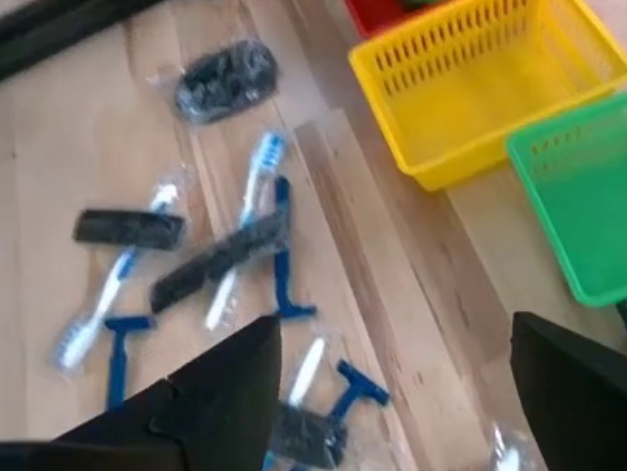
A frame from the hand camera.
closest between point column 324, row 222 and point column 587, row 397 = Point column 587, row 397.
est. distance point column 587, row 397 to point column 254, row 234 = 12.2 inches.
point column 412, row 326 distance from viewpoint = 12.8 inches.
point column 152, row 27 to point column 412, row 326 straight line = 16.1 inches.
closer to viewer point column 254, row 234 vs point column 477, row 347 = Point column 477, row 347.
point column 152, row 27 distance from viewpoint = 20.8 inches.
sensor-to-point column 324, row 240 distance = 14.6 inches.
